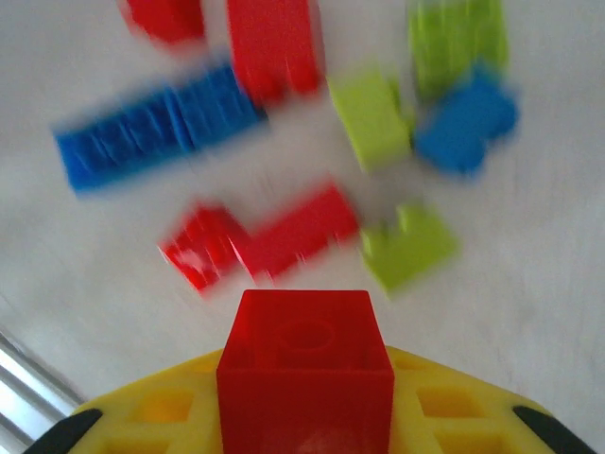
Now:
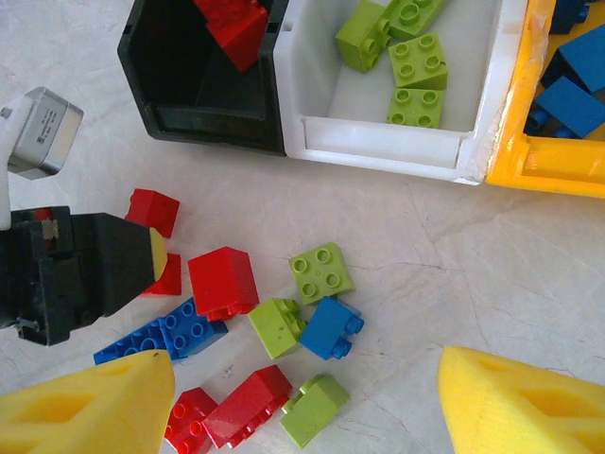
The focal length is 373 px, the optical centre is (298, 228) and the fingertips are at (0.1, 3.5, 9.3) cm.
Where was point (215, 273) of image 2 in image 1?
[274, 5]
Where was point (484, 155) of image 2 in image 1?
out of view
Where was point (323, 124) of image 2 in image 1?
out of view
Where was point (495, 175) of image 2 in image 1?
out of view
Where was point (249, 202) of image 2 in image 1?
out of view
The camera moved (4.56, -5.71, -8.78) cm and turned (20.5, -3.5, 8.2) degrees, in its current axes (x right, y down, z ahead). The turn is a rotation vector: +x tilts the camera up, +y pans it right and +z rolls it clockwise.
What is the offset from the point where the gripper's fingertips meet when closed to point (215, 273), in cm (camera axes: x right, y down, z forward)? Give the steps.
Same point in image 1: (274, 5)
Lens distortion: small
Without the rotation = (274, 5) rotated by (-20.5, 3.5, -8.2) degrees = (280, 163)
Shift in y = 163 - 273 = -110 px
Pixels from centre = 163 - 228 = -65 px
Depth = (focal length × move down - pixels from centre × move ahead) / shift = (373 × (-5.71) - (-65) × (-8.78)) / (-110) = (-2129.83 - 570.7) / (-110) = -2700.53 / (-110) = 24.6 cm
Right of the camera = (x - centre x) × depth / focal length = (215 - 298) × 24.6 / 373 = -5.5 cm
Down from the camera = (y - centre y) × depth / focal length = (273 - 228) × 24.6 / 373 = 3.0 cm
Offset = (right, down, depth) - fingertips = (-5.5, 3.0, 24.6) - (0.1, 3.5, 9.3) = (-5.6, -0.5, 15.3) cm
Between the fingers? no
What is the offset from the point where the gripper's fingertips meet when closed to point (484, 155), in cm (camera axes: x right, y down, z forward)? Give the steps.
Same point in image 1: out of view, so can't triangulate
Depth ≈ 19.2 cm
Right of the camera = (x - centre x) × depth / focal length = (484 - 298) × 19.2 / 373 = 9.6 cm
Down from the camera = (y - centre y) × depth / focal length = (155 - 228) × 19.2 / 373 = -3.8 cm
Offset = (right, down, depth) - fingertips = (9.6, -3.8, 19.2) - (0.1, 3.5, 9.3) = (9.5, -7.3, 9.9) cm
Between the fingers? no
